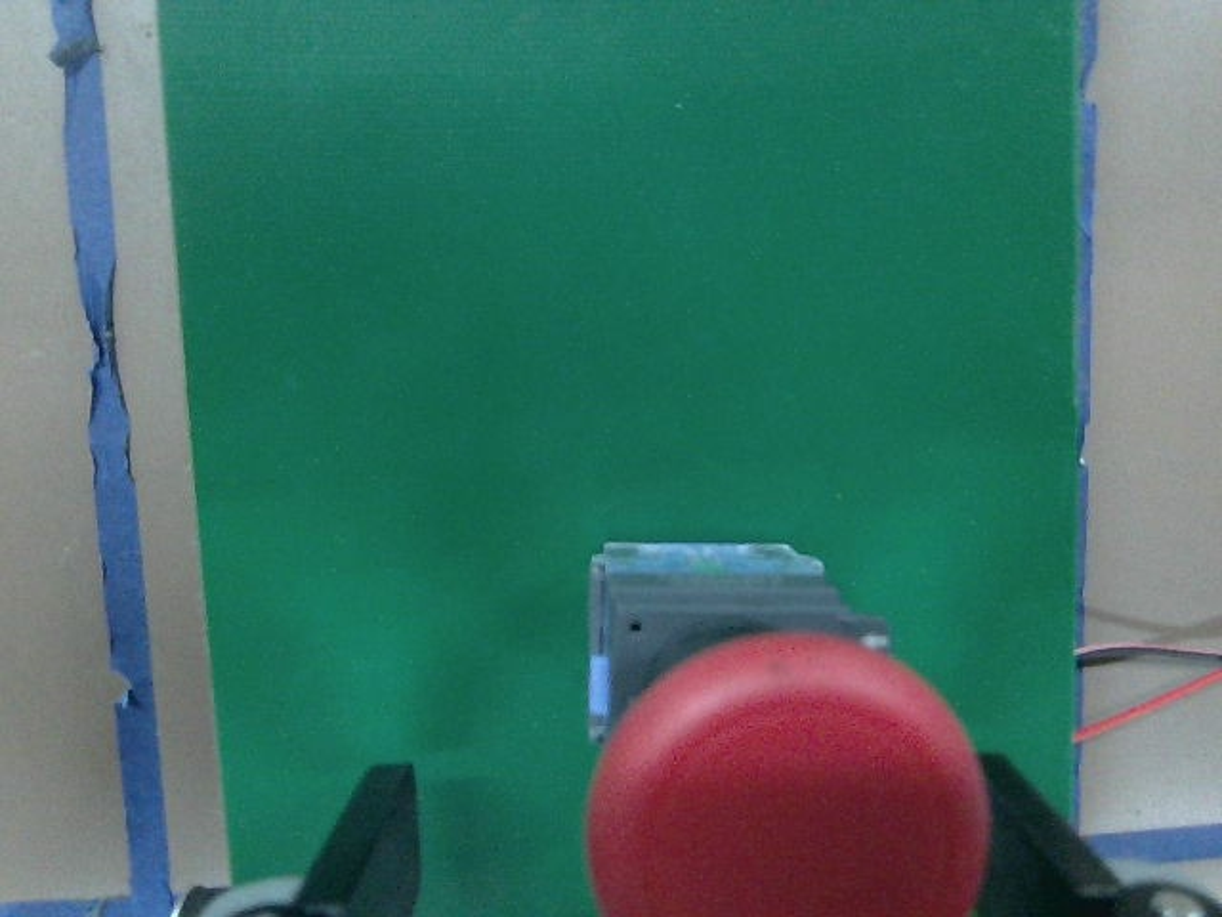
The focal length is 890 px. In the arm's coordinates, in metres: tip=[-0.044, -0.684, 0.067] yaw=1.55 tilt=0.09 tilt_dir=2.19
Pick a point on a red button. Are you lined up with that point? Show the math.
Red button: at (791, 774)
Spot straight below the gripper: (680, 778)
Gap right in the picture ≈ 0.004 m
Gap up in the picture ≈ 0.024 m
Picture right, in the arm's axes = (cos(yaw), sin(yaw)) = (cos(1.55), sin(1.55)) = (0.021, 1.000)
Picture up, in the arm's axes = (-sin(yaw), cos(yaw)) = (-1.000, 0.021)
Move = gap right × picture right + gap up × picture up = 0.004 × (0.021, 1.000) + 0.024 × (-1.000, 0.021) = (-0.024, 0.005) m
New position = tip + move = (-0.044, -0.684) + (-0.024, 0.005) = (-0.068, -0.679) m
Distance to move = √((-0.024)² + 0.005²) = 0.025 m
Lined up (within 0.02 m)? 0.025 ≥ 0.02, so no
